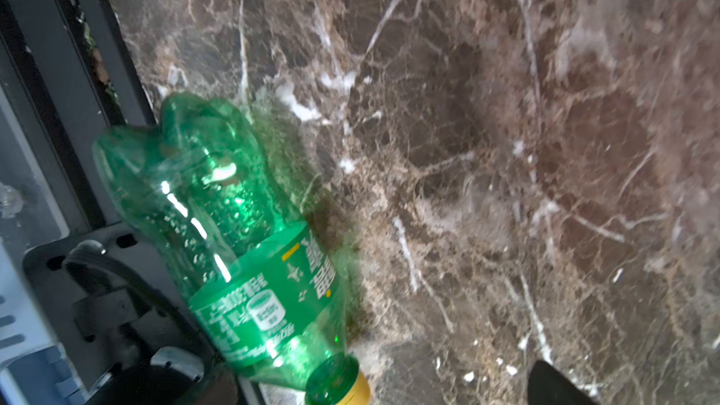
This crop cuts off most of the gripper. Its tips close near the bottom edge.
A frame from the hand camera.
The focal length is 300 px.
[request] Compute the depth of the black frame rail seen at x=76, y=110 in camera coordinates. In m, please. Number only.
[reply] 0.15
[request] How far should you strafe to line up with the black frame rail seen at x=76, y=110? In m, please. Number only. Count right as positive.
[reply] -0.15
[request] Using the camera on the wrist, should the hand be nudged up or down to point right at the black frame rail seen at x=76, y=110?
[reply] up
